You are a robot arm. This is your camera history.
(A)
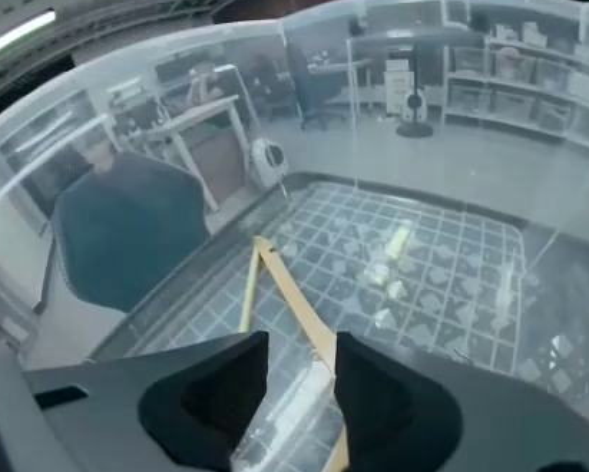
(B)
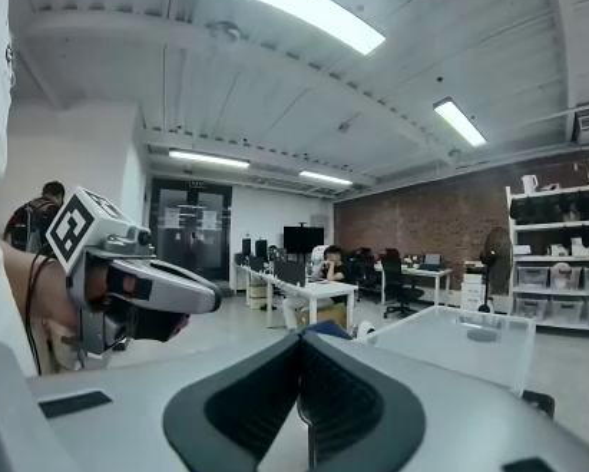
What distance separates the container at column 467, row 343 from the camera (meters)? 0.689 m
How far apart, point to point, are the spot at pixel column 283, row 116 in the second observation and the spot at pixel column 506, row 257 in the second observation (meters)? 4.013 m
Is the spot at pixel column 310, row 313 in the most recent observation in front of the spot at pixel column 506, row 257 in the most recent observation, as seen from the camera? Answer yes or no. yes
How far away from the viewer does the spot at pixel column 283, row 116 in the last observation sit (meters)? 2.604 m
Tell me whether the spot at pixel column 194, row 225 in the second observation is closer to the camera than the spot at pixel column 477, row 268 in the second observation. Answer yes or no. no
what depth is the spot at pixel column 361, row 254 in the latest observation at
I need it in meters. 4.297 m
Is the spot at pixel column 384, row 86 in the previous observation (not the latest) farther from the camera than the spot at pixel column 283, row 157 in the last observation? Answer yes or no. no
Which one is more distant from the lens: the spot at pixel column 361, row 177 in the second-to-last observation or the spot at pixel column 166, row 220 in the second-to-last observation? the spot at pixel column 361, row 177 in the second-to-last observation
